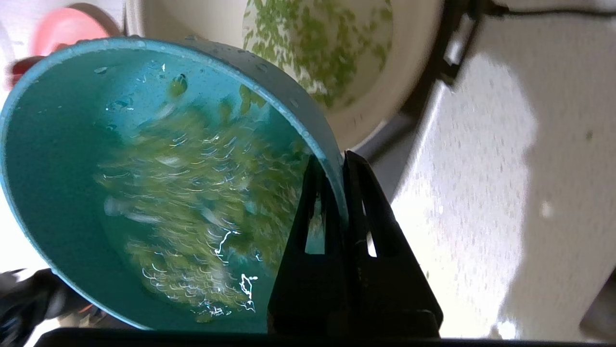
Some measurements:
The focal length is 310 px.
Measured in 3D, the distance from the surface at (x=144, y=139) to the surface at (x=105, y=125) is 17 millimeters.
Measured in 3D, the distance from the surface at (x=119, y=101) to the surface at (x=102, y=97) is 7 millimeters.
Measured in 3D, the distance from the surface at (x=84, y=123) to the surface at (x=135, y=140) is 22 millimeters.
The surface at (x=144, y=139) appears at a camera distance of 151 millimeters.
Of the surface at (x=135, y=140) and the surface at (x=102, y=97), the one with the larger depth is the surface at (x=135, y=140).
